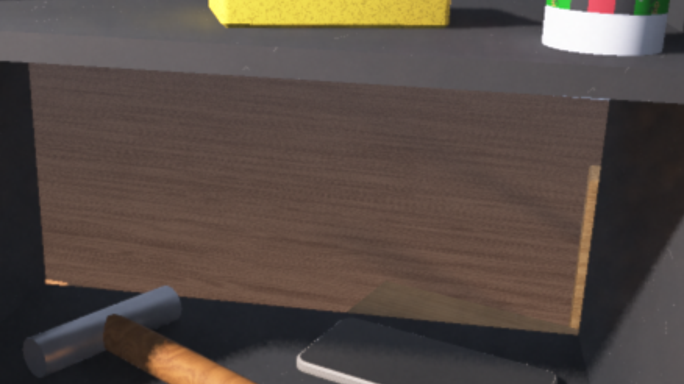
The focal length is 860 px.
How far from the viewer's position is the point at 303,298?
222.9cm

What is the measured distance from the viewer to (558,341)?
24.53 inches

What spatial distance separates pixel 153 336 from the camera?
557 mm

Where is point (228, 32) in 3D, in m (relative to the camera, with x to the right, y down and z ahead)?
(-0.046, -0.065, 0.347)

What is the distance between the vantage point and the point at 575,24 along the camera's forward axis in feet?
1.073

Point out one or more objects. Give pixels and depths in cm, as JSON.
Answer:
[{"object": "phone", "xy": [431, 376], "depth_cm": 55.3}]

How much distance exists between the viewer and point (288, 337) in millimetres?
614

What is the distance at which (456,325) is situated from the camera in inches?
25.24

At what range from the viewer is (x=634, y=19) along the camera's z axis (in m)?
0.321

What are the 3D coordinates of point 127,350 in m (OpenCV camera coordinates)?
(-0.139, 0.103, 0.558)

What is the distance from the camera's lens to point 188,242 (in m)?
2.567
